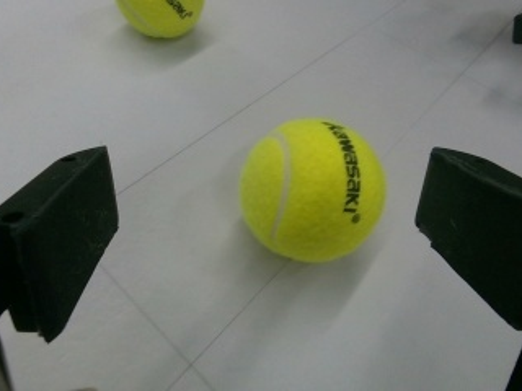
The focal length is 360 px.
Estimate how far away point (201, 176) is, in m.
0.208
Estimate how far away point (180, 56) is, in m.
0.270
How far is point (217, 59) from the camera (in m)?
0.272
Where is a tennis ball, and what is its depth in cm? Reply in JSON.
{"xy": [312, 188], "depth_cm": 13.8}
